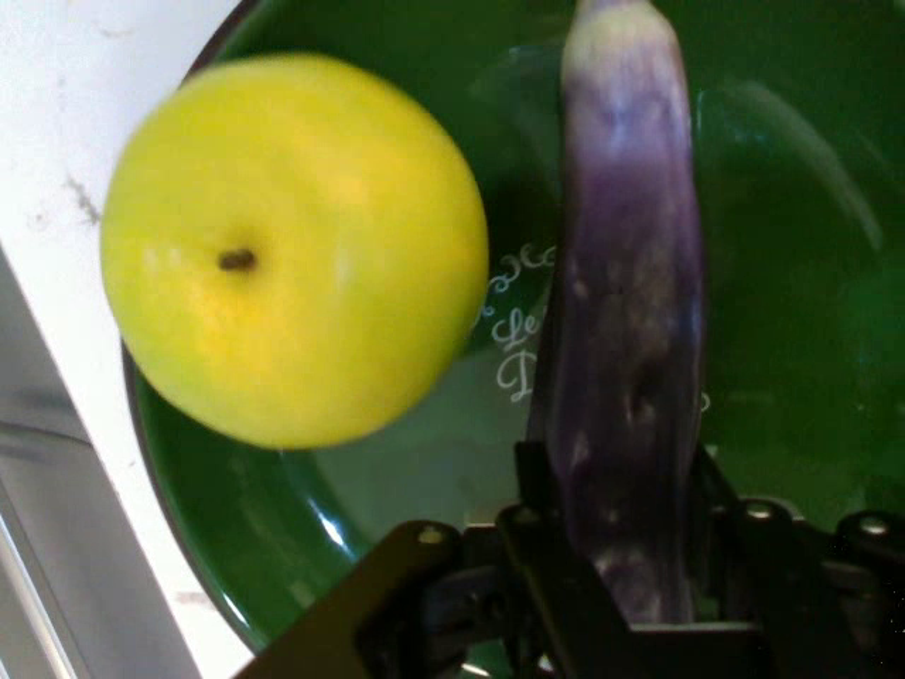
Q: How broad is the fruit near (293, 229) in m? Tell me briefly.
A: The real width of the fruit near (293, 229) is roughly 0.081m.
Q: Estimate the distance from the camera to the eggplant near (620, 396). Use m. Answer in a sentence.
A: The camera sees the eggplant near (620, 396) at a depth of 0.158m.
